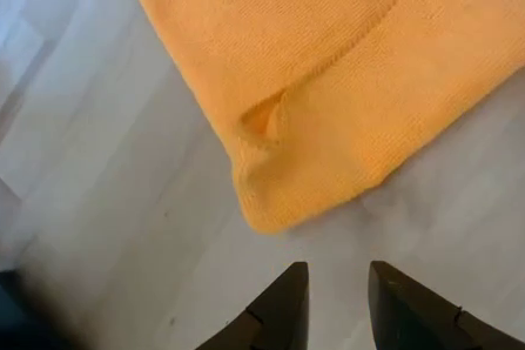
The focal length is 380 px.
> How far vertically does the orange towel @ (332, 81) sit from the gripper's forward line, in the gripper's own frame?
Up by 0.053 m
> Tell me the along-axis distance from the gripper's tips to the orange towel @ (332, 81).
0.122 m
